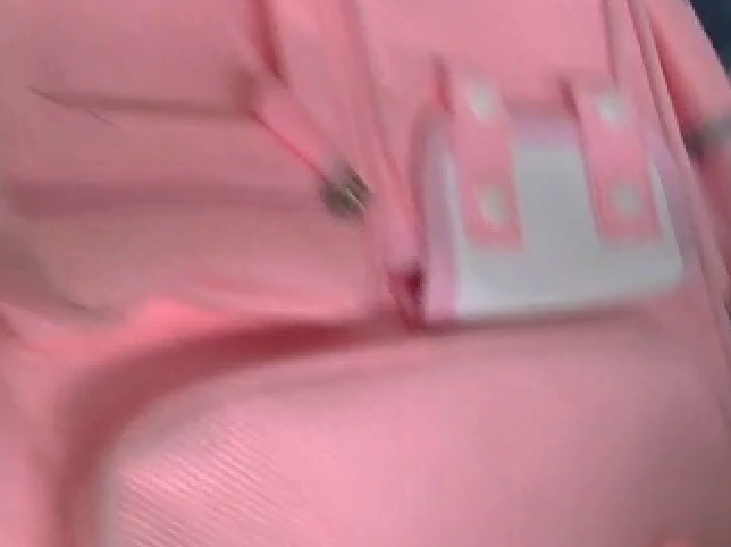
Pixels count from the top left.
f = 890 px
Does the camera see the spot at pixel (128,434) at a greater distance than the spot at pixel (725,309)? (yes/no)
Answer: No.
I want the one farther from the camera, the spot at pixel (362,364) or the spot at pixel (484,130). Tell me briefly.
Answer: The spot at pixel (484,130), by depth.
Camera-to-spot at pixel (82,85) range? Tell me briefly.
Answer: It's 0.211 m away.
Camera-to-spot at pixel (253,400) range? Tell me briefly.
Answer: Depth: 0.208 m.
